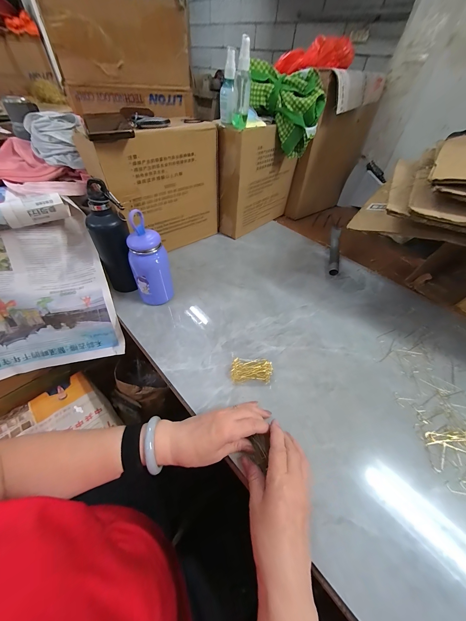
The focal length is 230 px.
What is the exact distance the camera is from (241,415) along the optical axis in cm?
30.9

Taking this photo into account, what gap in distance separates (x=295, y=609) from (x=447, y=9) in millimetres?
1262

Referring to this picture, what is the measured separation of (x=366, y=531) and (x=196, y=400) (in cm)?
27.3

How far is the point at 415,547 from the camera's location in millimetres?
271

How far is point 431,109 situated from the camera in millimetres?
717

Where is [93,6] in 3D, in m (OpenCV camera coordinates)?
(-0.295, -0.644, 0.477)

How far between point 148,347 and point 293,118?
64.3 cm

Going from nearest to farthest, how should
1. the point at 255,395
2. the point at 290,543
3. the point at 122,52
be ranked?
the point at 290,543, the point at 255,395, the point at 122,52

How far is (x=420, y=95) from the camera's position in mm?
719

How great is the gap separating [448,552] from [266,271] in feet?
1.806

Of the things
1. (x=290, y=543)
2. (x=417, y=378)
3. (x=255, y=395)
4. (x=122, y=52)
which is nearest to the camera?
(x=290, y=543)

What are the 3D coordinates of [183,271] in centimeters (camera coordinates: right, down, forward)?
(-13.0, -10.3, 59.7)

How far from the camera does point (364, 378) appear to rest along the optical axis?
41.7 cm

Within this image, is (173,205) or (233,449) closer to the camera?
(233,449)

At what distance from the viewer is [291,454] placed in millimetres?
285

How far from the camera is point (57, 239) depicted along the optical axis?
473 millimetres

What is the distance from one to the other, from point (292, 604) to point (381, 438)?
242 mm

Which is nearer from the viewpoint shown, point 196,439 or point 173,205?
point 196,439

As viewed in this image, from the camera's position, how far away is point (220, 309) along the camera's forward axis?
51.6 cm

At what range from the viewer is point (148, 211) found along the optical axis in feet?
1.799

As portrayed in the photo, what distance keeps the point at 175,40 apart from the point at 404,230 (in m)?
0.708

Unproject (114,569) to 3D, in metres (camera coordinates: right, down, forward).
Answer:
(-0.124, 0.270, 0.236)

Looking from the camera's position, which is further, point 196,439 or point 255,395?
point 255,395
